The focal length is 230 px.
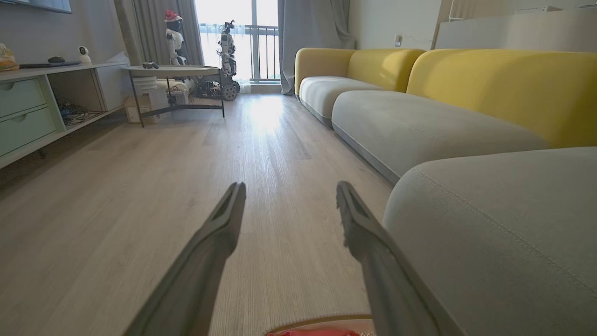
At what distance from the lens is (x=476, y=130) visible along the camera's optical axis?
0.847 m

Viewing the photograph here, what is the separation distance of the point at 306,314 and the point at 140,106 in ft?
6.908

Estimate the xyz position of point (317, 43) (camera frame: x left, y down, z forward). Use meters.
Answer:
(-0.305, -1.771, 3.410)

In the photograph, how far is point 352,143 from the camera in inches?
57.51

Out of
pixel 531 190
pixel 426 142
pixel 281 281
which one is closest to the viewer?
pixel 531 190

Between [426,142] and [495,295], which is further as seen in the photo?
[426,142]

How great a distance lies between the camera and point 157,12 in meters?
2.830

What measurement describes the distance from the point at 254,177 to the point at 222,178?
164 millimetres

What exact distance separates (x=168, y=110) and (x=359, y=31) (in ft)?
8.773

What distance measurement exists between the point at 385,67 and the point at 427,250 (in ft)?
6.342

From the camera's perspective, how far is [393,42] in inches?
95.65

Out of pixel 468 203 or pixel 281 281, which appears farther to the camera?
pixel 281 281

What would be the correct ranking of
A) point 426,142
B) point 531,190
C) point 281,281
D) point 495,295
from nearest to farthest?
point 495,295 → point 531,190 → point 281,281 → point 426,142

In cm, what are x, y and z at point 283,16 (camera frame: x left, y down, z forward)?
(19.0, -209.9, 327.1)

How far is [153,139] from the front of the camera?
1666 mm

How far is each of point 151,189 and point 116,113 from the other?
1555 mm

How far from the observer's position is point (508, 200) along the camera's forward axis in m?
0.412

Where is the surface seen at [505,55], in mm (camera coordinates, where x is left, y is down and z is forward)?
(-1035, -528, 1084)

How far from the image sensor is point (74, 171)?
3.924ft

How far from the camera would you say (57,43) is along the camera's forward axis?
63.98 inches

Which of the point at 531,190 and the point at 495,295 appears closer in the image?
the point at 495,295

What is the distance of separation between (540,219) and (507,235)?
0.211ft

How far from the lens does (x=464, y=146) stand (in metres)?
0.792
